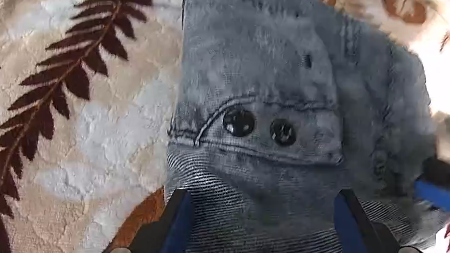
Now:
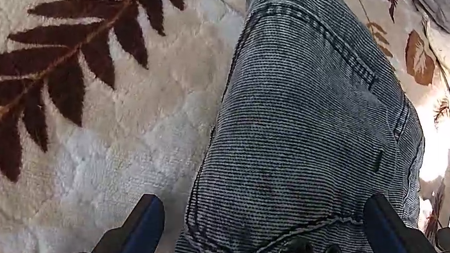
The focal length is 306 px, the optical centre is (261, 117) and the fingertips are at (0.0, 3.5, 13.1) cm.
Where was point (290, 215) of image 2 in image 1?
[224, 92]
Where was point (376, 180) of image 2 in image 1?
[313, 74]
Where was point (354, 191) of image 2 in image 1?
[291, 84]
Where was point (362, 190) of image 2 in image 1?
[300, 83]
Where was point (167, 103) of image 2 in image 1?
[146, 77]
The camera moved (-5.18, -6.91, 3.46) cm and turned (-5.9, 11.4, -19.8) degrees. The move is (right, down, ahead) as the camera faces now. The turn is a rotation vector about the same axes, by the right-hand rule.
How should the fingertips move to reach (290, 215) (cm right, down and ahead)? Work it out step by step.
In image 1: (224, 92)
Lens distortion: small
Without the rotation = (224, 92) rotated by (5.9, -11.4, 19.8) degrees = (177, 36)
Parallax in y = 36 - 215 = -179 px
Pixels from centre = 36 - 117 = -81 px
Depth = (focal length · move down - pixels from centre · move ahead) / parallax = (306 · (-6.91) - (-81) · 3.46) / (-179) = (-2114.46 - (-280.26)) / (-179) = -1834.2 / (-179) = 10.2 cm
Right of the camera = (x - centre x) · depth / focal length = (290 - 261) · 10.2 / 306 = 1.0 cm
Down from the camera = (y - centre y) · depth / focal length = (215 - 117) · 10.2 / 306 = 3.3 cm
From the fingertips = (right, down, depth) - fingertips = (1.0, 3.3, 10.2) - (0.0, 3.5, 13.1) = (1.0, -0.2, -2.9) cm
Would closing now pinch that exact spot? maybe
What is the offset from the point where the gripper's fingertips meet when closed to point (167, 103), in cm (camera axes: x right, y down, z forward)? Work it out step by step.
In image 1: (146, 77)
Lens distortion: small
Without the rotation = (146, 77) rotated by (5.9, -11.4, 19.8) degrees = (97, -14)
Parallax in y = -14 - 103 = -117 px
Pixels from centre = -14 - 117 = -131 px
Depth = (focal length · move down - pixels from centre · move ahead) / parallax = (306 · (-6.91) - (-131) · 3.46) / (-117) = (-2114.46 - (-453.26)) / (-117) = -1661.2 / (-117) = 14.2 cm
Right of the camera = (x - centre x) · depth / focal length = (167 - 261) · 14.2 / 306 = -4.4 cm
Down from the camera = (y - centre y) · depth / focal length = (103 - 117) · 14.2 / 306 = -0.6 cm
From the fingertips = (right, down, depth) - fingertips = (-4.4, -0.6, 14.2) - (0.0, 3.5, 13.1) = (-4.4, -4.1, 1.1) cm
Would closing now pinch that exact spot? no
